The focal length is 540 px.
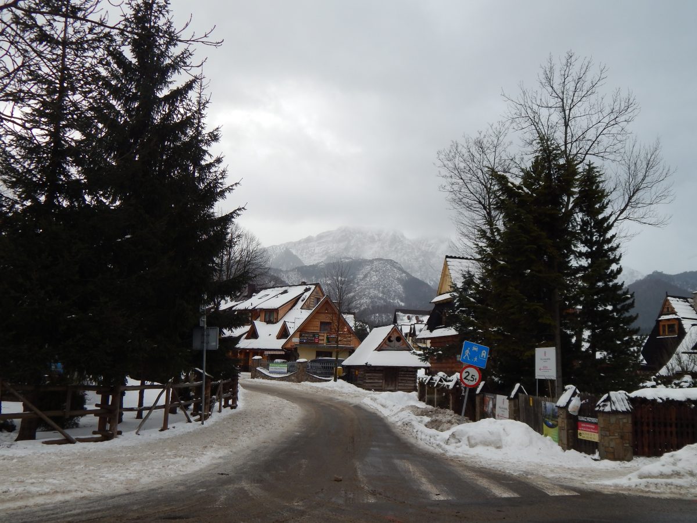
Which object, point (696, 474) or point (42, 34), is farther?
point (696, 474)

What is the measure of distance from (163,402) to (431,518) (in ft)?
50.4

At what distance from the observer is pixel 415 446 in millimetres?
14383

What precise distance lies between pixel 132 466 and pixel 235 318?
8.21 meters

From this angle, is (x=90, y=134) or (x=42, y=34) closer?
(x=42, y=34)

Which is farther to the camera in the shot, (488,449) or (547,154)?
(547,154)

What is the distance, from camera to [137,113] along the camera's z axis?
14.9m

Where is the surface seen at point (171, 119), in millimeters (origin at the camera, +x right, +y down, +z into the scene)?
(-5143, -4116, 15594)

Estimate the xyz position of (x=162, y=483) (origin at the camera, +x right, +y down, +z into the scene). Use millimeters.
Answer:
(-2949, 3520, 8523)

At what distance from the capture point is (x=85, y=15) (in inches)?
299

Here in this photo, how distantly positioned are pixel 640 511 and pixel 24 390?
37.0 ft

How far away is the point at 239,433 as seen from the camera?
15.3 metres

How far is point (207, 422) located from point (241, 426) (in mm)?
1170

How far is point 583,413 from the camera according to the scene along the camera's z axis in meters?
12.9

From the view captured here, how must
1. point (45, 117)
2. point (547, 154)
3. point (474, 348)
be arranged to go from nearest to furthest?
point (45, 117) < point (474, 348) < point (547, 154)

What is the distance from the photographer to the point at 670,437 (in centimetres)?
1224

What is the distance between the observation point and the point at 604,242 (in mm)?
20953

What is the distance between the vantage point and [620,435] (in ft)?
39.5

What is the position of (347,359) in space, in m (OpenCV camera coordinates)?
(-0.13, 8.64, 47.50)

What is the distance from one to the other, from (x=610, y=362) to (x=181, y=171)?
52.1ft

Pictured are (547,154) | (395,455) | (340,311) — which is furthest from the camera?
(340,311)

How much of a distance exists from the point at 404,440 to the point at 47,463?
369 inches

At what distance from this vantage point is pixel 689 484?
29.3 feet
